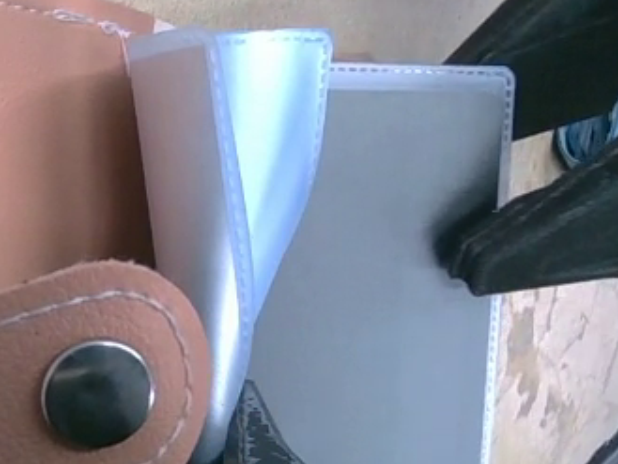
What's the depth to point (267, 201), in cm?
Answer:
11.4
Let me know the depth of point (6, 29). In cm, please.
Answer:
9.6
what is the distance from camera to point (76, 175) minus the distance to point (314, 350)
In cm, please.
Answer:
-4.7
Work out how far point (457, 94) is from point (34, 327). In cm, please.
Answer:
10.4
